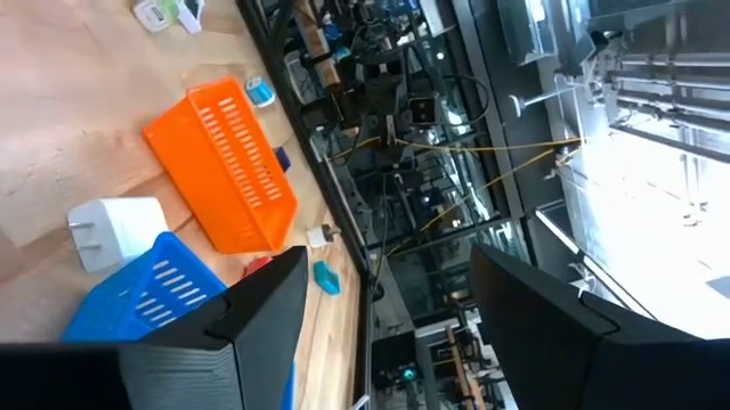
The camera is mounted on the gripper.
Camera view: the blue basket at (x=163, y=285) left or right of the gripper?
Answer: Left.
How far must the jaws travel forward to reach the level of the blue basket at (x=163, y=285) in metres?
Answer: 0.090 metres.
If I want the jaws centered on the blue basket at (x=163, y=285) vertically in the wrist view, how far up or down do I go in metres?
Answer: Down: 0.067 metres.
